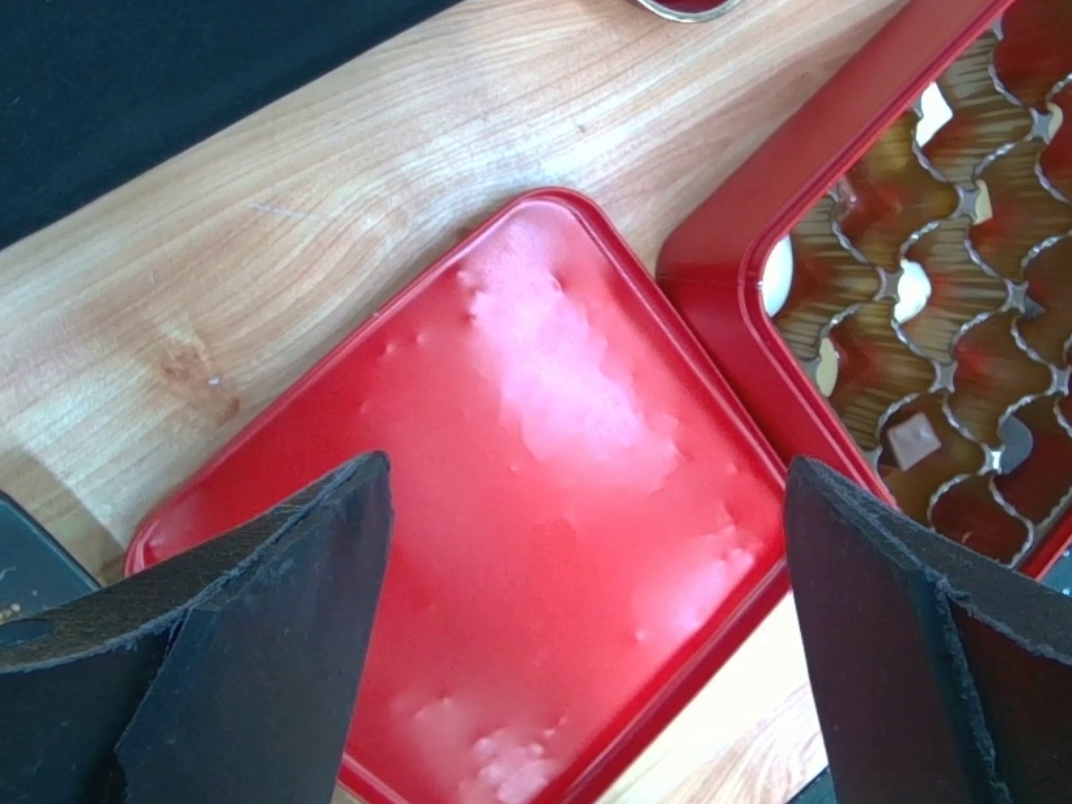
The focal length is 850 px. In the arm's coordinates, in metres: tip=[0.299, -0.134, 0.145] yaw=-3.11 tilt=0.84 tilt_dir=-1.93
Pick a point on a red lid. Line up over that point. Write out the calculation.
Red lid: pixel (587, 579)
Spot straight below the gripper: (424, 384)
Offset right in the image ≈ 0.059 m
Offset up in the image ≈ -0.074 m
Image right, in the arm's axes = (cos(yaw), sin(yaw)) = (cos(-3.11), sin(-3.11)) = (-1.000, -0.032)
Image up, in the arm's axes = (-sin(yaw), cos(yaw)) = (0.032, -1.000)
Move = offset right × image right + offset up × image up = 0.059 × (-1.000, -0.032) + (-0.074) × (0.032, -1.000) = (-0.061, 0.072) m
Goal = tip + move = (0.299, -0.134) + (-0.061, 0.072) = (0.238, -0.062) m
Distance to move = √((-0.061)² + 0.072²) = 0.094 m
Lined up already (within 0.02 m)? 0.094 ≥ 0.02, so no
